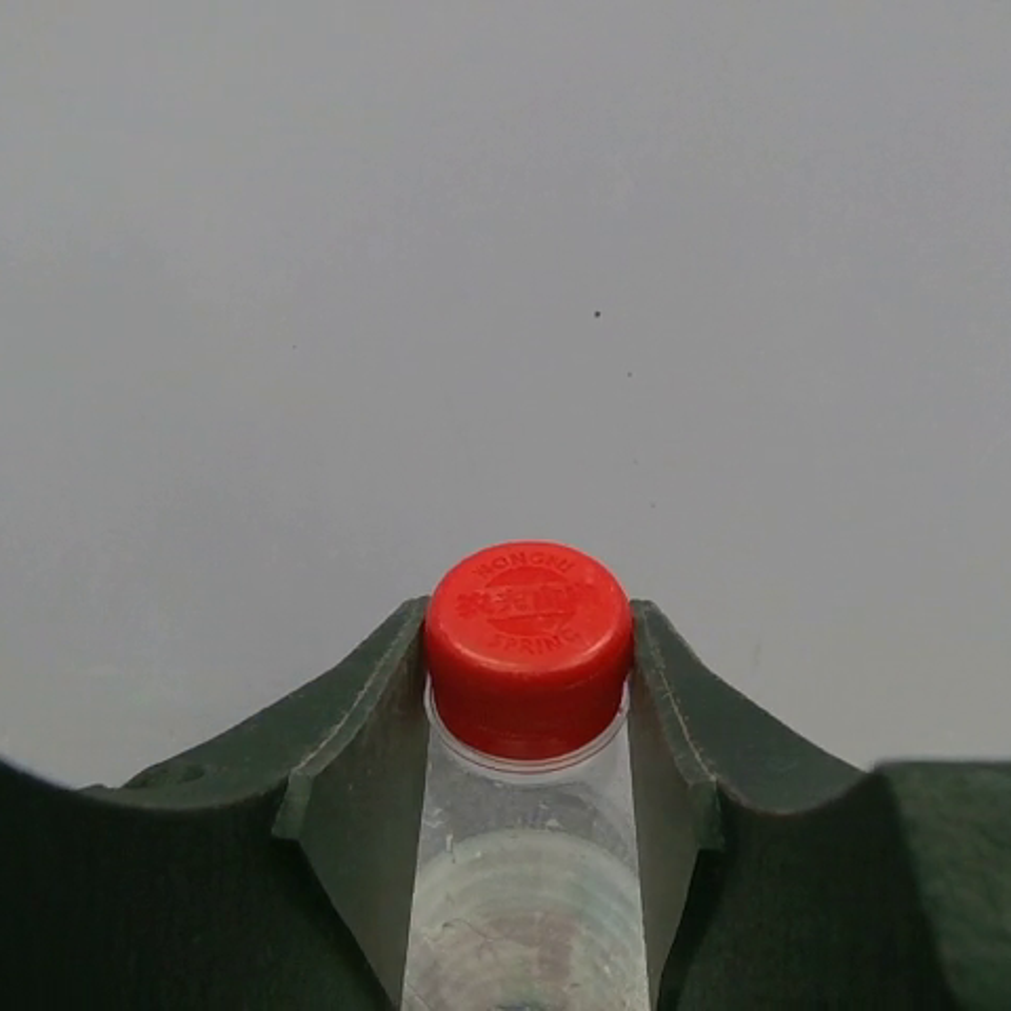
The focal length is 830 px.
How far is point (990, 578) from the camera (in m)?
0.411
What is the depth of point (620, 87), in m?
0.334
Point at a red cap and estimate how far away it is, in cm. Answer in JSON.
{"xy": [527, 643], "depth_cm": 13.1}
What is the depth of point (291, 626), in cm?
39.0
